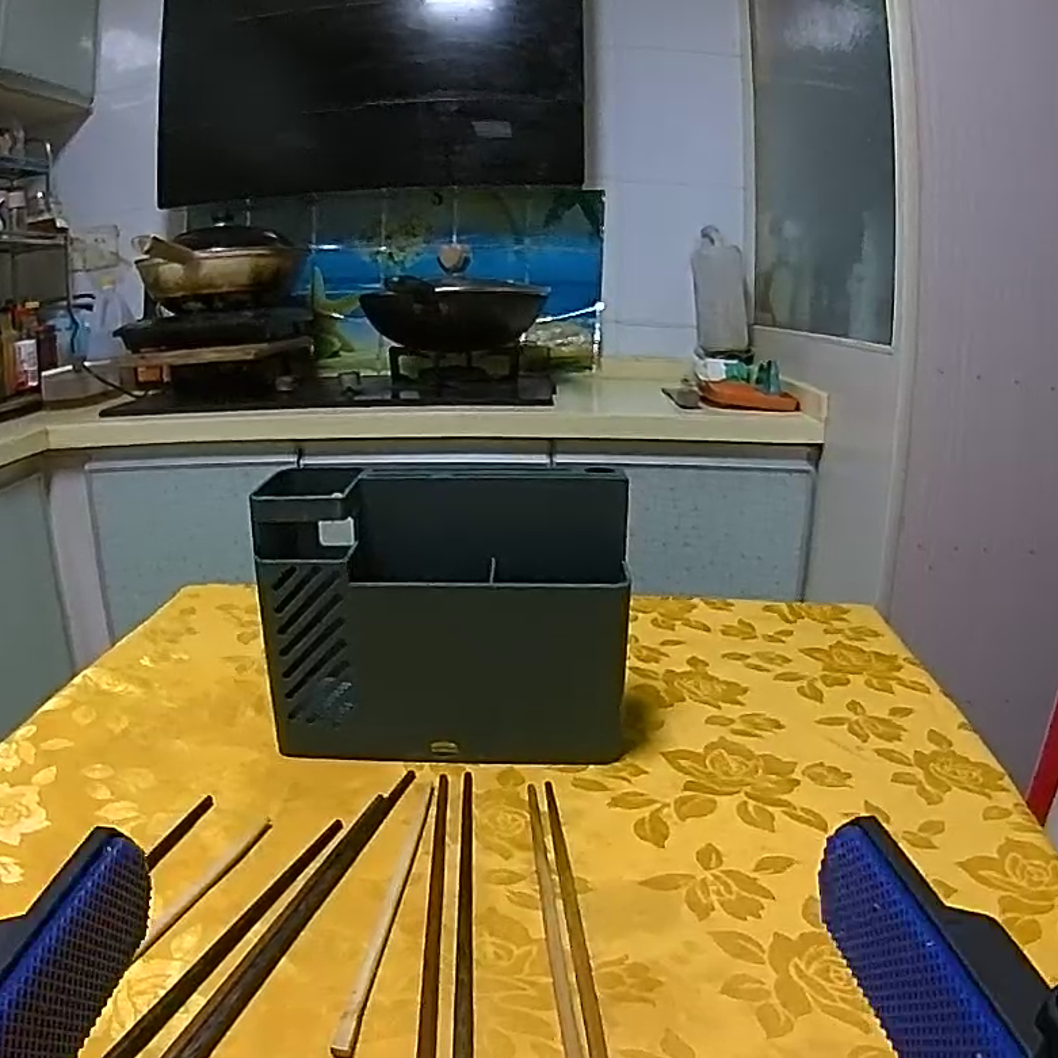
Toward the light bamboo chopstick at 390,909, the dark green holder box at 442,615 needs a camera-frame move of 2.0cm to the left, 13.3cm down and 9.2cm back.
Sliding the dark brown chopstick at 427,982 over to the dark green holder box at 442,615 would move it in the image in this vertical direction: up.
